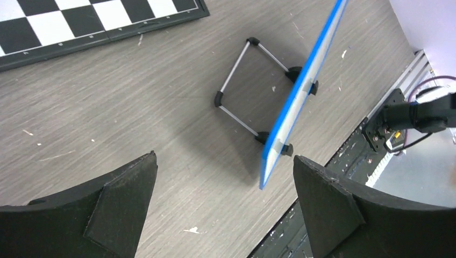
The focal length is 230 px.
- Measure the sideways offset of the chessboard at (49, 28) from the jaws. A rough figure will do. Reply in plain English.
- The off-center distance of the chessboard at (49, 28) from the gripper centerline is 209 mm to the left.
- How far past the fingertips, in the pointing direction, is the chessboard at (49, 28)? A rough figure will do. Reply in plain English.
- The approach depth from the fingertips to the chessboard at (49, 28) is about 186 mm.
